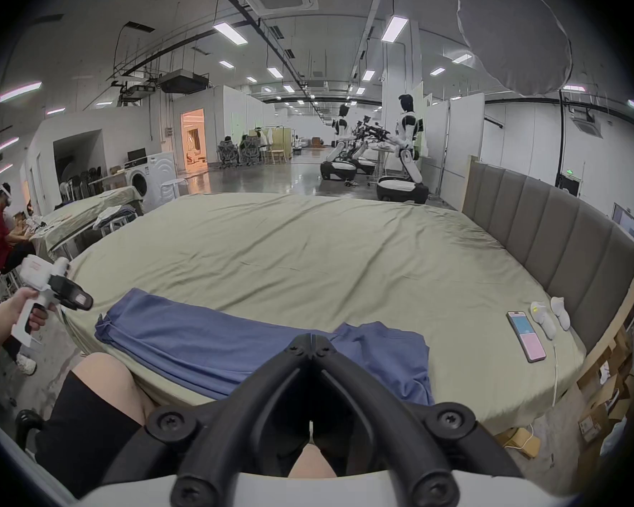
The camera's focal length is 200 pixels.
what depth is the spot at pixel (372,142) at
177.6 in
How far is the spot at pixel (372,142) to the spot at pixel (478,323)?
204.0 in
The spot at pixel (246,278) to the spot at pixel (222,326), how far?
6.2 in
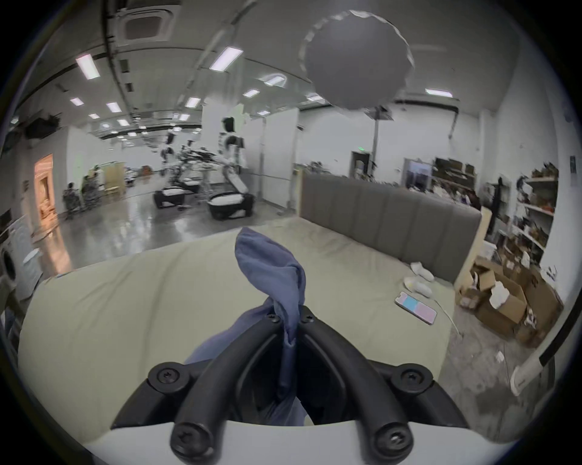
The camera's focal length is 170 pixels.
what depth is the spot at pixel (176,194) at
119.2 in
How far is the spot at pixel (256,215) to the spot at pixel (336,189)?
78.8 in
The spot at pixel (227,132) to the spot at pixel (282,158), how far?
41.4 in
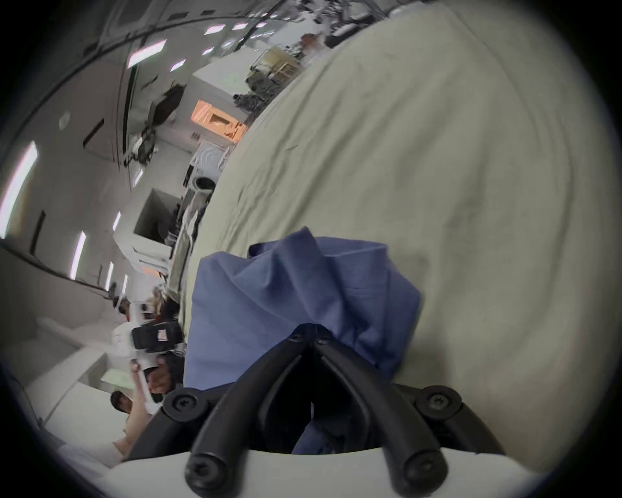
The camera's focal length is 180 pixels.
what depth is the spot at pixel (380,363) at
2.8 in
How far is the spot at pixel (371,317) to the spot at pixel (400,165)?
4.1 in
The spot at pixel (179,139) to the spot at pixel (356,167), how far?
350.6 in
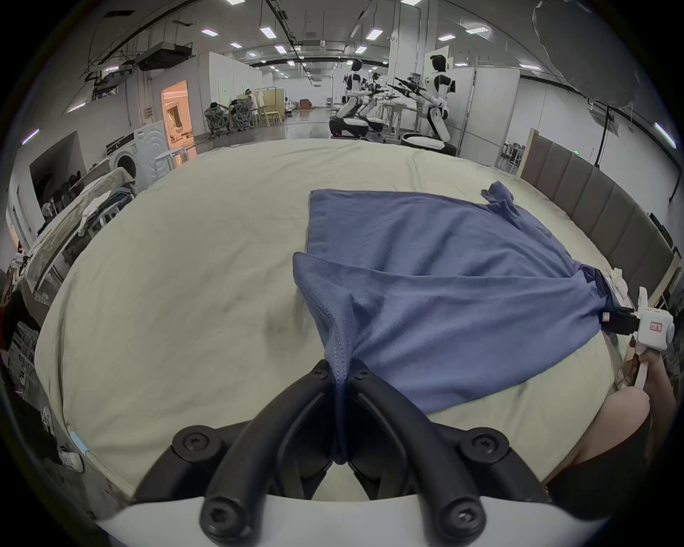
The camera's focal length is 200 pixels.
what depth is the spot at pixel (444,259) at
9.5 in
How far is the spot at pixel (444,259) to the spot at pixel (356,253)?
4.6 in
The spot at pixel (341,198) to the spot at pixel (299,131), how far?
200.3 in
